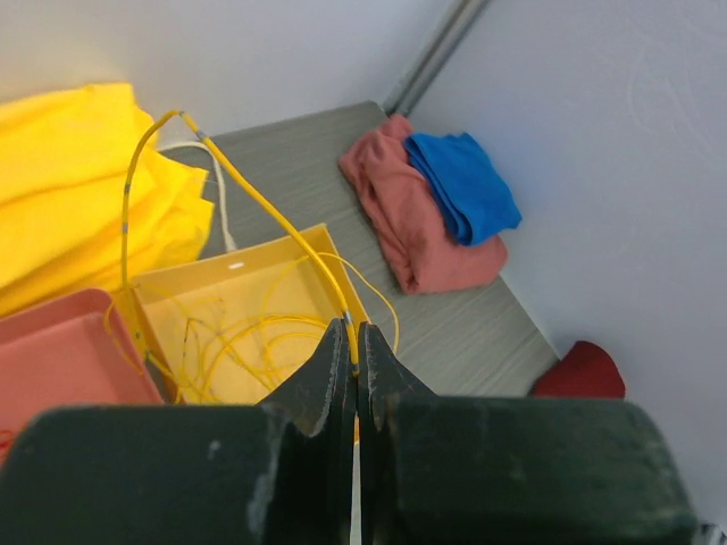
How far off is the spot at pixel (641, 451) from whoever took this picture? The camera is 0.032 m from the spot at pixel (641, 451).
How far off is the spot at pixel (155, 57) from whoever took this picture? The camera is 0.369 m from the spot at pixel (155, 57).
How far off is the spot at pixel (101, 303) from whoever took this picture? The camera is 0.338 m from the spot at pixel (101, 303).
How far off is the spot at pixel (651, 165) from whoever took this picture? The camera is 0.474 m from the spot at pixel (651, 165).
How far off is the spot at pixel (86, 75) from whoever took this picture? The camera is 0.347 m from the spot at pixel (86, 75).
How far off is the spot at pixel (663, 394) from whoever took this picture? The camera is 0.557 m from the spot at pixel (663, 394).
